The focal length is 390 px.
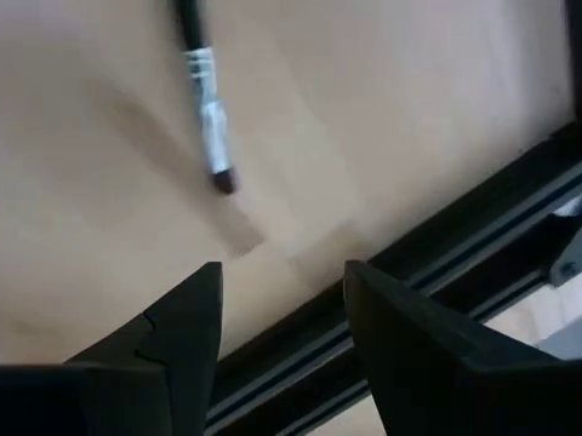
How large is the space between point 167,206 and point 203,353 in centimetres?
8.2

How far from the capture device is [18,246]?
0.438ft

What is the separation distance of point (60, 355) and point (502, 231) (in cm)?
21.4

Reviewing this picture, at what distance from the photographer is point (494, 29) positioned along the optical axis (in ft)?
0.506

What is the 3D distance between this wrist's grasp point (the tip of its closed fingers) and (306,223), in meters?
0.067

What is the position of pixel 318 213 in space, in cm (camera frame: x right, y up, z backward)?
(1.1, 0.2, -17.4)

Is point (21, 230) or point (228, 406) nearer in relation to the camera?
point (21, 230)

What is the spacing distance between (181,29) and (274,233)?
0.289 ft

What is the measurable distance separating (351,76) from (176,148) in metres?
0.067

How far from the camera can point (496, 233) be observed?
0.199m

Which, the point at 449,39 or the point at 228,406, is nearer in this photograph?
the point at 449,39

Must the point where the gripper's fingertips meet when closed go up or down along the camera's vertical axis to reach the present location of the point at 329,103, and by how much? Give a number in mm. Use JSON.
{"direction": "up", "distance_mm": 60}

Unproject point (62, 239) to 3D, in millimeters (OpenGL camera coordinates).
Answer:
(-84, -8, -138)

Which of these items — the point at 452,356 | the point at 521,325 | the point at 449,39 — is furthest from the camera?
the point at 521,325

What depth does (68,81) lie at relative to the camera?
0.368 feet

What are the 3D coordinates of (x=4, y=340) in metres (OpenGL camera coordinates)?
(-0.119, -0.051, -0.152)

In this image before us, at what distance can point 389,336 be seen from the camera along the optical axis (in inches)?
3.26

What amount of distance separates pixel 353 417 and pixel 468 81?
215 mm

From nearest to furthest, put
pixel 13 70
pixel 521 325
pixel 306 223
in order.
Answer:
pixel 13 70 → pixel 306 223 → pixel 521 325

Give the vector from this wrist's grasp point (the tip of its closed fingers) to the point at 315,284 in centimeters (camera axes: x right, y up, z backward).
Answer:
(1.2, -1.5, -8.8)

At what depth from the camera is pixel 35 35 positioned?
0.338ft

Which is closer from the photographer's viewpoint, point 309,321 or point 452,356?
point 452,356

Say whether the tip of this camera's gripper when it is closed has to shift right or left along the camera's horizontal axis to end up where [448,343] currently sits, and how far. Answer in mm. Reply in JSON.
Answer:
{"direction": "right", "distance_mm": 25}

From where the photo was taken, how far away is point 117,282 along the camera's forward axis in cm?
15.7

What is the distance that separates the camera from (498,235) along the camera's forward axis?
0.654ft

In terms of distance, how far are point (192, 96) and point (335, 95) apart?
0.052 metres

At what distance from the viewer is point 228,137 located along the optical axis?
139 millimetres
